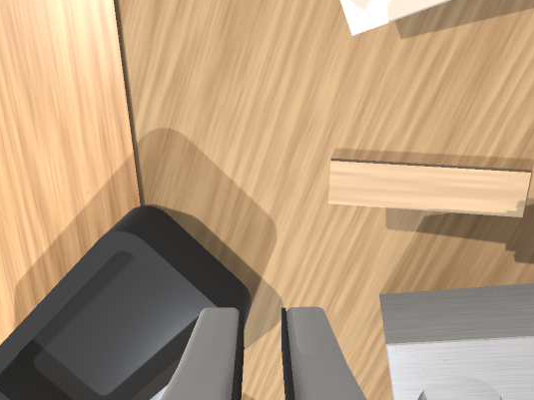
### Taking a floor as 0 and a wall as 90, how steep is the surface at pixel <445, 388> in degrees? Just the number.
0

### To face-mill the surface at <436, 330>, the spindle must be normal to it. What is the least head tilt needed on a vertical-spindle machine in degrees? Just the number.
90

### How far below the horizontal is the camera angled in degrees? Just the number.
66

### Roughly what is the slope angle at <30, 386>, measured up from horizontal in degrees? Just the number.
90

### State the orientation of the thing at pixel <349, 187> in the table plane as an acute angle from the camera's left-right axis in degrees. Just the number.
1

